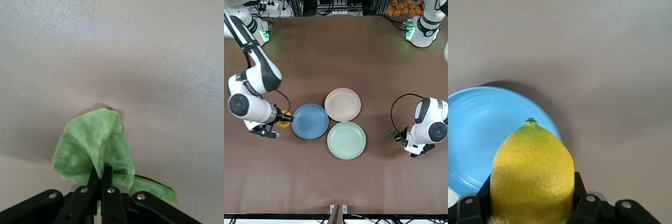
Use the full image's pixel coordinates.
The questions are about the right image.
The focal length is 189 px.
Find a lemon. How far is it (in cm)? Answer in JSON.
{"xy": [532, 176], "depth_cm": 11.9}
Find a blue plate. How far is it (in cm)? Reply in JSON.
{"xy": [468, 139], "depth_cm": 27.7}
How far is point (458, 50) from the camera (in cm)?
24.9
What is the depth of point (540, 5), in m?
0.22
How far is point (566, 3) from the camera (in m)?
0.22
